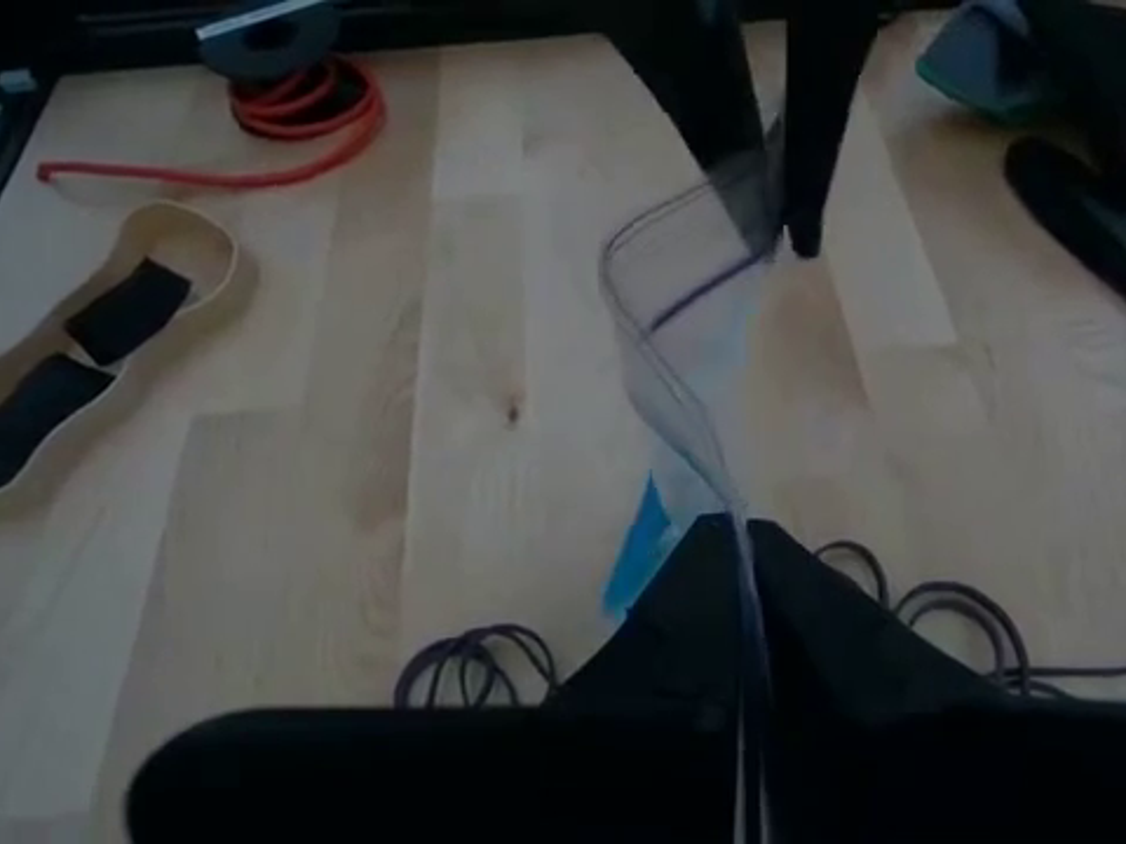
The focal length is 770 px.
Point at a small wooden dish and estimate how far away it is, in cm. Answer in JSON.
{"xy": [170, 235], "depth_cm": 32.6}
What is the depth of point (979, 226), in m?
0.336
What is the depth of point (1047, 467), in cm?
27.3
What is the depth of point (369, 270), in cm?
32.7
